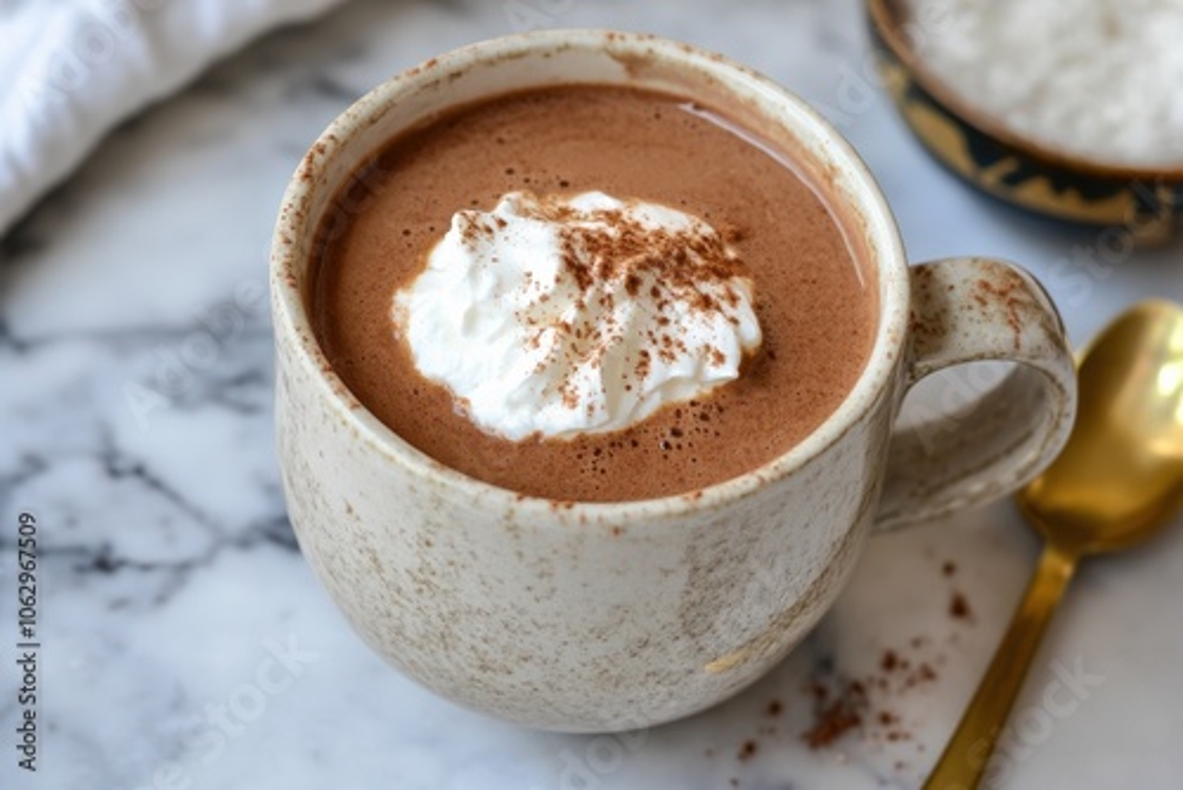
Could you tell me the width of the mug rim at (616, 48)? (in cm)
9.3 centimetres
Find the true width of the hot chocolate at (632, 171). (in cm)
8.4 centimetres
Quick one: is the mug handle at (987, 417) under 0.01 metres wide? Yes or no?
no
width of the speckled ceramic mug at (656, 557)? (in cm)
9.9 centimetres
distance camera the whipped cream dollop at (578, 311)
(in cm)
32.7 centimetres
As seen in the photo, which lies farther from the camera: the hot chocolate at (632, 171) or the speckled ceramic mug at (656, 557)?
the hot chocolate
